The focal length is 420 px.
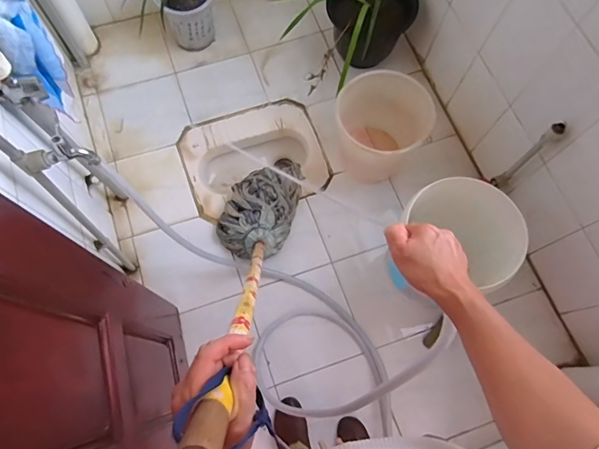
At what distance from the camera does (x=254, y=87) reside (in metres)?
1.610

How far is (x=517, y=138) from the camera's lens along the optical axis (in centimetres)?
127.4

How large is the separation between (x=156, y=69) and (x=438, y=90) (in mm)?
1055

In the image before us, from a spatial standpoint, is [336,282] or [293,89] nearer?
[336,282]

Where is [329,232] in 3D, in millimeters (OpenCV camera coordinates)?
(99, 30, 1438)

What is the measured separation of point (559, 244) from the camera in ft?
4.047

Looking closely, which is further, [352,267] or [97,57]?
[97,57]

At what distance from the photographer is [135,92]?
5.118ft

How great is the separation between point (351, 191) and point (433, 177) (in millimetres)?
291

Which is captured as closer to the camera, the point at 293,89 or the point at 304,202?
the point at 304,202

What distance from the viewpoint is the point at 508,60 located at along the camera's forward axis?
4.028 feet

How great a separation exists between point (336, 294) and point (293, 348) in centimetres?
21.9

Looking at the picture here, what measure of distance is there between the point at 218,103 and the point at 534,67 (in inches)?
39.94

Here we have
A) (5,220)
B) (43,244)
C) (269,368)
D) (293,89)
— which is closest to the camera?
(5,220)

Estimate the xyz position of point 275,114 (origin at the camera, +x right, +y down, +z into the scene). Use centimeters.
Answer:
(-9.4, -41.0, 159.4)

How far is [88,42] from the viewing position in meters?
1.559

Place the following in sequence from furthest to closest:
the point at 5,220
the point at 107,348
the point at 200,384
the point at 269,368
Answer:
the point at 269,368 → the point at 107,348 → the point at 5,220 → the point at 200,384

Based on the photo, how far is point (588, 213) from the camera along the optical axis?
1.116 metres

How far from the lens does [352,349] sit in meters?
1.304

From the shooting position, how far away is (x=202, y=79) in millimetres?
1602

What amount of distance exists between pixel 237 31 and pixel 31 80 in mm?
995

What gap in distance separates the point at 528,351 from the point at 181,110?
1.427 metres

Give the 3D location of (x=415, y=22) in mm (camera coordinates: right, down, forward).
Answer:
(420, -741, 1603)
